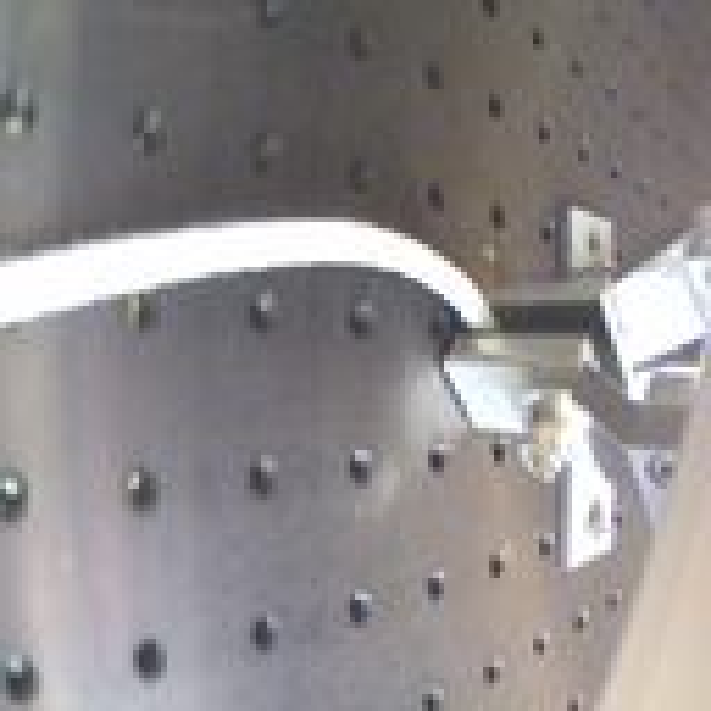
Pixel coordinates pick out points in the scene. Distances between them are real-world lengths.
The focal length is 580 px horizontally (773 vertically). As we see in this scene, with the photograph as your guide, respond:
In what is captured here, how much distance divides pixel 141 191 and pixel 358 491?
67mm

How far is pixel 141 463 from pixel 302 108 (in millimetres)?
65

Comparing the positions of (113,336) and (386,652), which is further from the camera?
(386,652)

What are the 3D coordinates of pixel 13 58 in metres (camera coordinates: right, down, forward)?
(-0.058, -0.038, 0.085)

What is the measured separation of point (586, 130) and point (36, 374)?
184 mm

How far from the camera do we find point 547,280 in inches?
6.86

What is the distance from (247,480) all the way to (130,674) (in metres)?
0.036

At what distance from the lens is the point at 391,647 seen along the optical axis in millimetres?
134

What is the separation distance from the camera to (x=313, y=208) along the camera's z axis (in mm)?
123

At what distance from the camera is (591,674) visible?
19.3 centimetres

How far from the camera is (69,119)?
0.301ft

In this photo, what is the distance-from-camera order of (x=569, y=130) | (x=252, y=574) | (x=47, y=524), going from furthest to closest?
(x=569, y=130)
(x=252, y=574)
(x=47, y=524)

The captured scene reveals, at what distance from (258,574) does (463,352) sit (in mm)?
61

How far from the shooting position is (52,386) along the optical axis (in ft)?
0.296

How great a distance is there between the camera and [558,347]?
119mm

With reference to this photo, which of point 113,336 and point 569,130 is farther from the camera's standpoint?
point 569,130

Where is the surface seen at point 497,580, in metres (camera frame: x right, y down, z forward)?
(0.042, 0.048, 0.158)

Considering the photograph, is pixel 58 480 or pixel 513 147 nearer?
pixel 58 480

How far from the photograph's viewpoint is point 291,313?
11.9cm

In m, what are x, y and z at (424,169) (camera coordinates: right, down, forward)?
(0.019, -0.035, 0.143)

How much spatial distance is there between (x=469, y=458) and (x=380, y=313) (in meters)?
0.041

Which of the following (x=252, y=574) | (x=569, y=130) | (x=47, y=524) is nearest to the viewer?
(x=47, y=524)

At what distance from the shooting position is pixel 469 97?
154 mm
